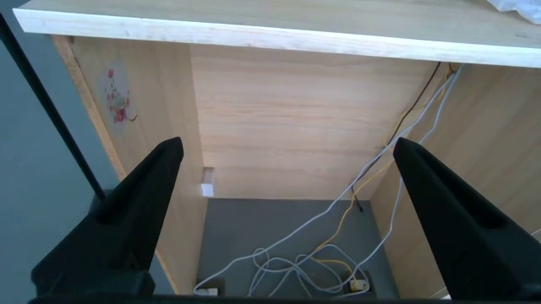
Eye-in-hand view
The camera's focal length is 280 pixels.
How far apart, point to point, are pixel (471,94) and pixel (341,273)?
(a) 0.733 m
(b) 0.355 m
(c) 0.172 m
a
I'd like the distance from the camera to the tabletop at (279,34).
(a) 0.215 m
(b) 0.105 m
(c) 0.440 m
a
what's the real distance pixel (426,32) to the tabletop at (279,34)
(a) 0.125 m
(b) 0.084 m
a
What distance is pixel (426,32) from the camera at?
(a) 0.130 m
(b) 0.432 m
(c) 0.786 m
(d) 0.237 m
d
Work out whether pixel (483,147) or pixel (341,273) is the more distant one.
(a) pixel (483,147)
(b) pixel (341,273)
b
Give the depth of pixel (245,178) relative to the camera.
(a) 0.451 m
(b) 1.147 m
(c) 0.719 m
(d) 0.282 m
b
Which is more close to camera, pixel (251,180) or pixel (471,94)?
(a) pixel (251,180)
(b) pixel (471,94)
b
